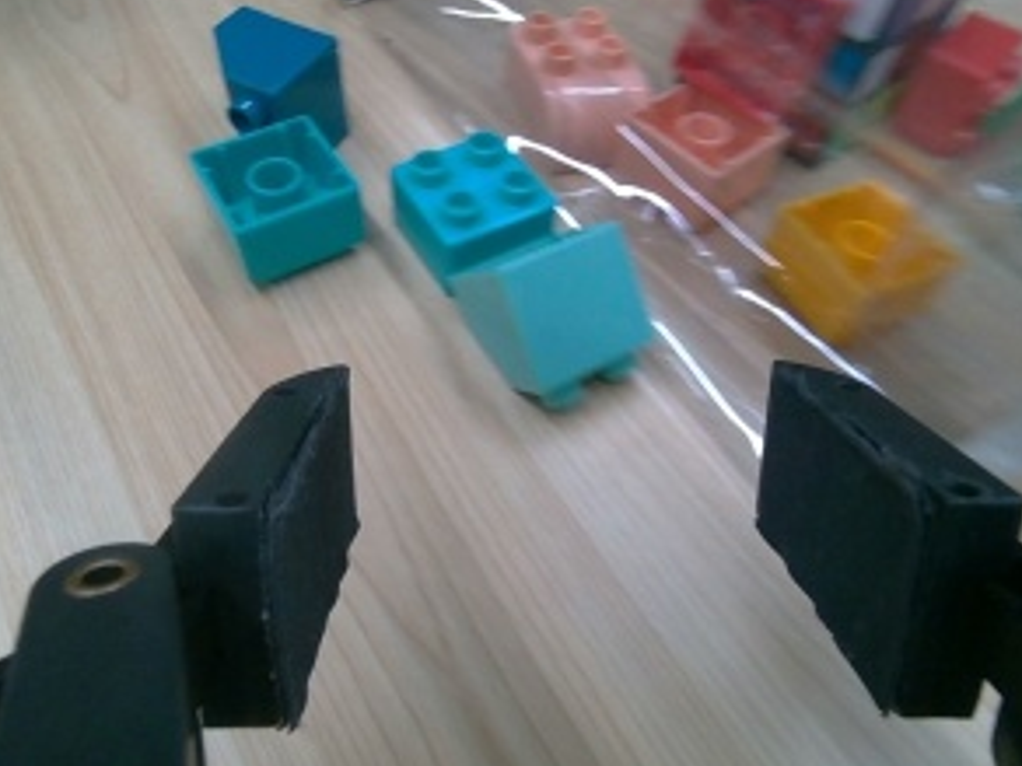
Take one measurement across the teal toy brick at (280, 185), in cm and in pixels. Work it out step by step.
True size ≈ 3.6 cm
Opposite edges: (255, 134), (318, 260)
Size in pixels = √((318 - 255)² + (260 - 134)²) = 141 px
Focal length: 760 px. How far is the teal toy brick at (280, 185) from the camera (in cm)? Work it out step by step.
Distance from the camera = focal length · true size / size in pixels = 760 · 3.6 / 141 = 19.4 cm
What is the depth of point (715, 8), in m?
0.198
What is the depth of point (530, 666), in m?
0.144
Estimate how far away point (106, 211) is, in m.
0.204
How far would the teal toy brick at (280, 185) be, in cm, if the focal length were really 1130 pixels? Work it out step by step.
Distance from the camera = focal length · true size / size in pixels = 1130 · 3.6 / 141 = 28.9 cm
